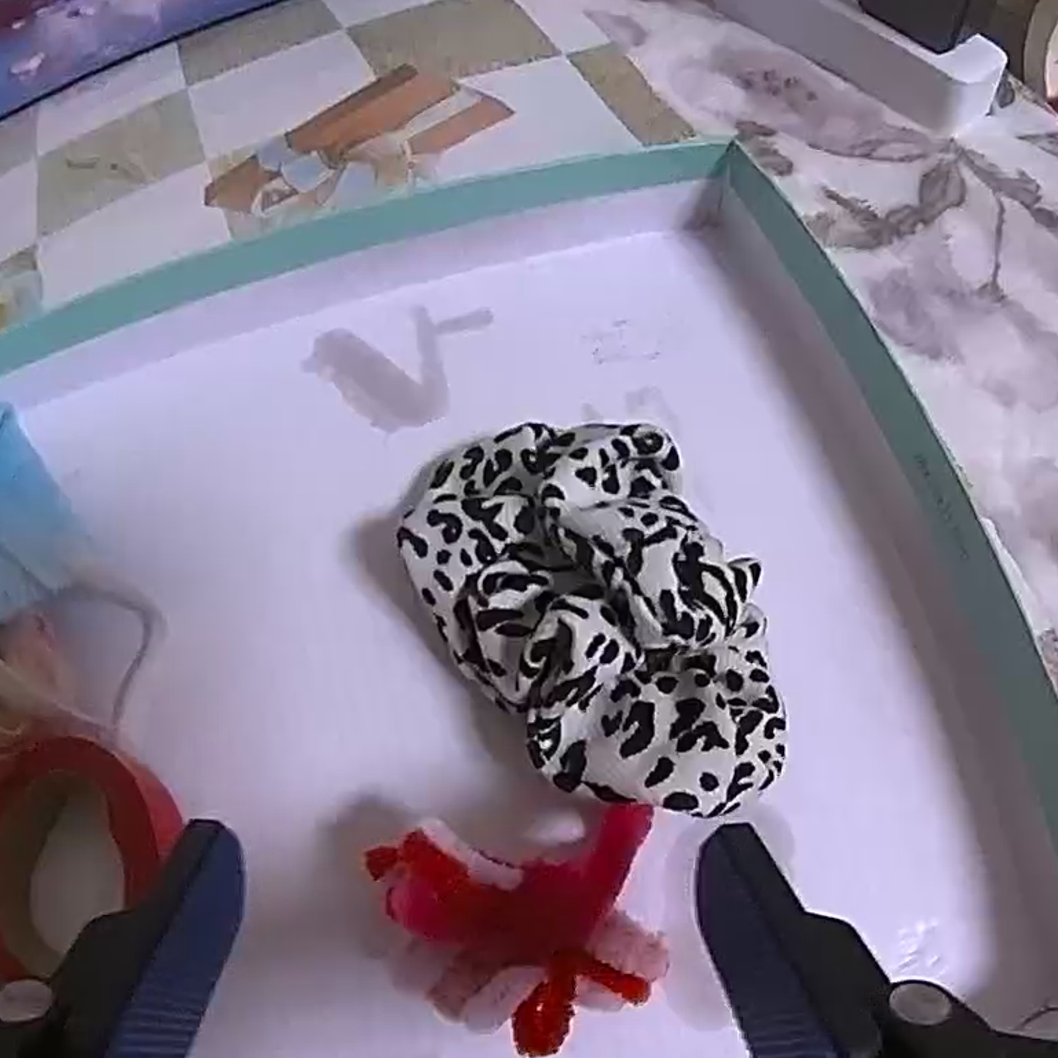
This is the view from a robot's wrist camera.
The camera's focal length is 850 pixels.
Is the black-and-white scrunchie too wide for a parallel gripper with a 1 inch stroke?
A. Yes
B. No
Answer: A. Yes
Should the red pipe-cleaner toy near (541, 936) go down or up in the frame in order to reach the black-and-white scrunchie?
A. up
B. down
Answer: A. up
